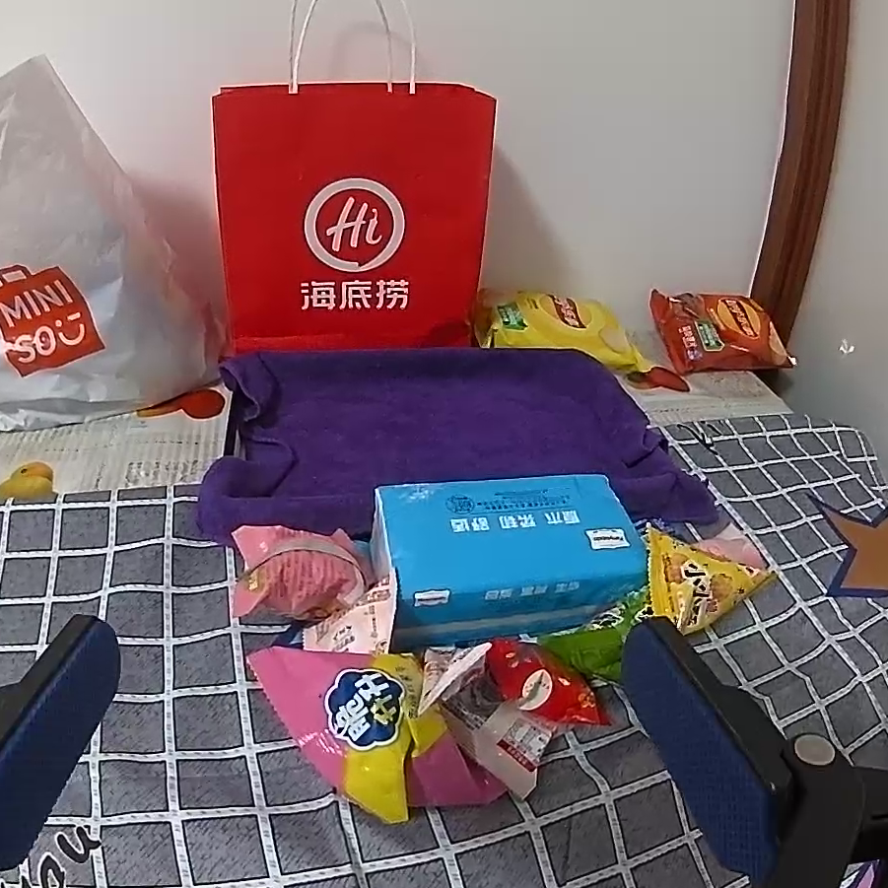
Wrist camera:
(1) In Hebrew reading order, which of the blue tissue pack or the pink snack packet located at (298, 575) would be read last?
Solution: the pink snack packet
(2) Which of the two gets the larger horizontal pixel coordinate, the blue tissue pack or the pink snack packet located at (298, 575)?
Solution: the blue tissue pack
